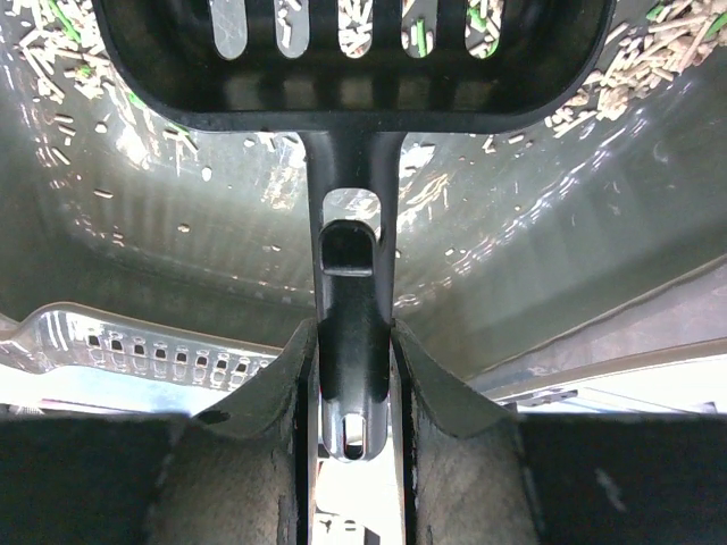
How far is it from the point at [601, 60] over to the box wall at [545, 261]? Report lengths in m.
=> About 0.092 m, straight-line.
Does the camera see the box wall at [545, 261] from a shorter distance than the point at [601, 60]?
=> no
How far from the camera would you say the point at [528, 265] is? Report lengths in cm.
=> Looks like 22.1 cm.
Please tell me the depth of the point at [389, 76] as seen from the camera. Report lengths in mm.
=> It's roughly 108 mm from the lens.
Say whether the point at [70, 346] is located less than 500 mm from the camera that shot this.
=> yes
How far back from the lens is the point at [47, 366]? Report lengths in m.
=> About 0.216 m from the camera.
